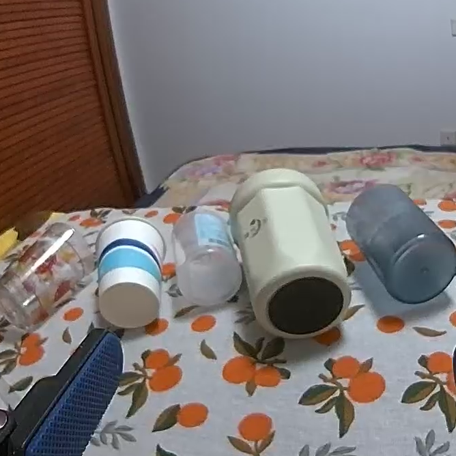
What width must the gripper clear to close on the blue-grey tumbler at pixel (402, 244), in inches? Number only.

2.4

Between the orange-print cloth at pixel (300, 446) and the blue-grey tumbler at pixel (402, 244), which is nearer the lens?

orange-print cloth

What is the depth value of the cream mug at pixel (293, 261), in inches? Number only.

10.8

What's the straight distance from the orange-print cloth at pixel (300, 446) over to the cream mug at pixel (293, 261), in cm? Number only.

11.8

